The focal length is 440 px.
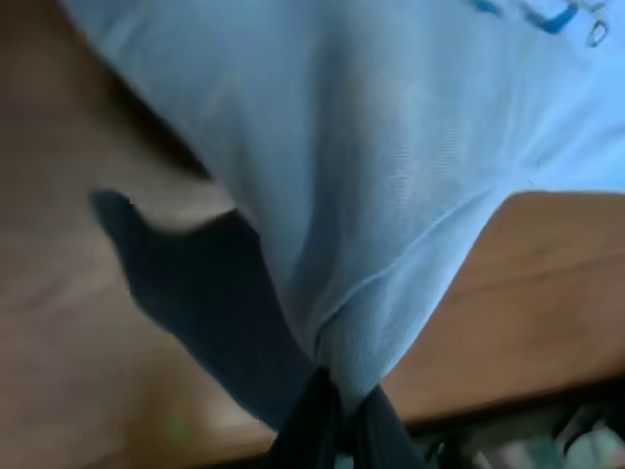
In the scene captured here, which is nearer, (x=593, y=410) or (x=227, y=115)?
(x=227, y=115)

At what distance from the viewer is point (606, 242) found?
0.33 m

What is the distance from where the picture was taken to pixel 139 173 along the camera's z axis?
20.3 centimetres

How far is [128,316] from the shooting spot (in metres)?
0.25

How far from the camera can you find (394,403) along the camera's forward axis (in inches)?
15.04

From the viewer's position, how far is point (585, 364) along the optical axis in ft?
1.46

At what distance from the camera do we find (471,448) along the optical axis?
0.43m

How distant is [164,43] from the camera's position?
17.2cm

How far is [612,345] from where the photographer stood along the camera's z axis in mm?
436

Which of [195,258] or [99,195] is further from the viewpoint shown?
[195,258]

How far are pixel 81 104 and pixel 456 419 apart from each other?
41.2 centimetres

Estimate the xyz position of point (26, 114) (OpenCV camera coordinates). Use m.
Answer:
(-0.110, -0.047, 0.177)

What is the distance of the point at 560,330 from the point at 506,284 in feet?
0.37

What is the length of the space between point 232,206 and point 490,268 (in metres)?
0.19

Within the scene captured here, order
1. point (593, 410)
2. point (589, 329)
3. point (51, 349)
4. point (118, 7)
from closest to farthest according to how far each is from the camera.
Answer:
point (118, 7) < point (51, 349) < point (589, 329) < point (593, 410)

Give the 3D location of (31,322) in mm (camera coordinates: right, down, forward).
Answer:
(-144, 45, 235)

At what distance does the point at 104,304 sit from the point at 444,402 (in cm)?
31.1

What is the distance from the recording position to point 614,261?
0.35m

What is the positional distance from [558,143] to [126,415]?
32.2 cm

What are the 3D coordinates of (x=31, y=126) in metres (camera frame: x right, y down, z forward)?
(-0.110, -0.043, 0.180)

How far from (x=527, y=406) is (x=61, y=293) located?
439mm

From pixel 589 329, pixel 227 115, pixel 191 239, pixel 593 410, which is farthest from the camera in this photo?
pixel 593 410

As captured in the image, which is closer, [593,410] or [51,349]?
[51,349]
